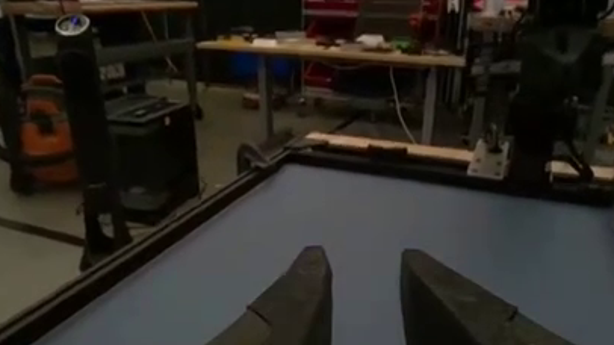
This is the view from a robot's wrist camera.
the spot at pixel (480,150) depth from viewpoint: 0.780 m
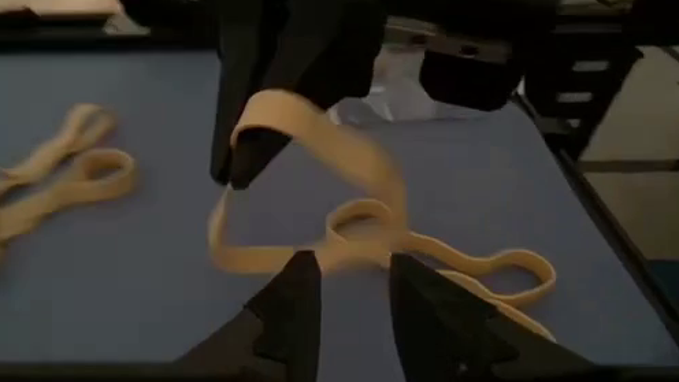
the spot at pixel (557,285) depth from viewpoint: 0.304 m
